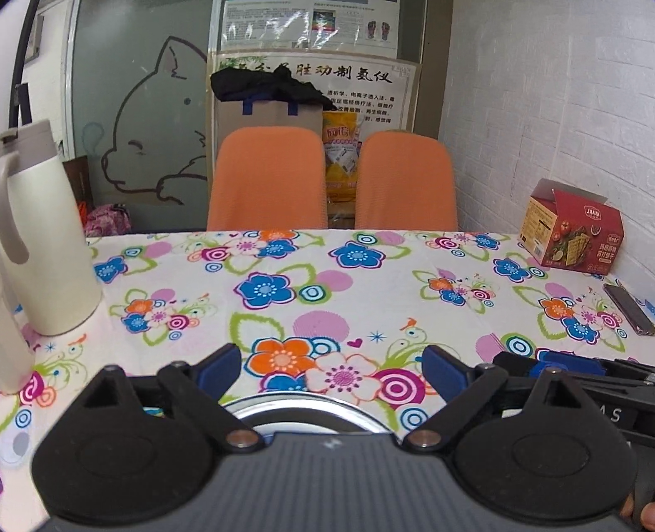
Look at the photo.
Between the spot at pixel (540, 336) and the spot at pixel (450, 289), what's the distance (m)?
0.151m.
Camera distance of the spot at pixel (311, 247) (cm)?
51.1cm.
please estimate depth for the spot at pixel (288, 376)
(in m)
0.282m.
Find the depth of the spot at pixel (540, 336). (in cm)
33.9cm.
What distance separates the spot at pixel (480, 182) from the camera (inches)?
41.7in.
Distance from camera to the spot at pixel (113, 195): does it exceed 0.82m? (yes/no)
Yes.
